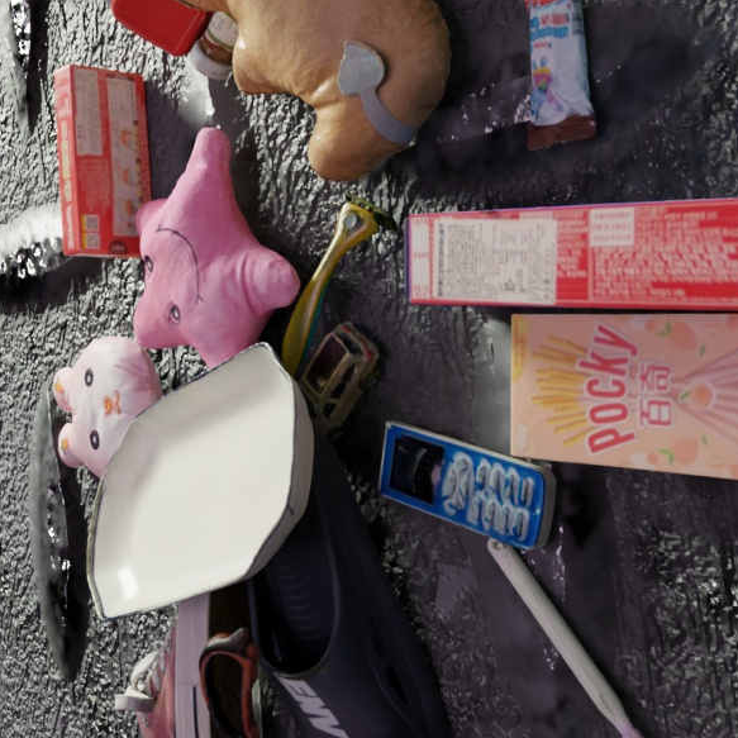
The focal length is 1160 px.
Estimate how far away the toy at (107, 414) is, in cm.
96.3
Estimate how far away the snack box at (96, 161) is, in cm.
94.1
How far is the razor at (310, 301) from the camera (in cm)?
78.0
